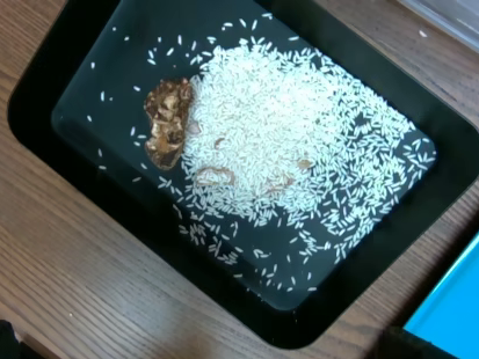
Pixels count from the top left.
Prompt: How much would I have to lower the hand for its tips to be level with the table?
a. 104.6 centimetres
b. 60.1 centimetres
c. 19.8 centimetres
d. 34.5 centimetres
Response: c.

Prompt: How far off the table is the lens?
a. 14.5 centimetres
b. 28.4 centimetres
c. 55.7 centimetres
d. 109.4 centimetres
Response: b.

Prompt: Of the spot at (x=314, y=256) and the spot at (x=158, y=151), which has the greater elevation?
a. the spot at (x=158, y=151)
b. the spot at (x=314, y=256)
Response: a.

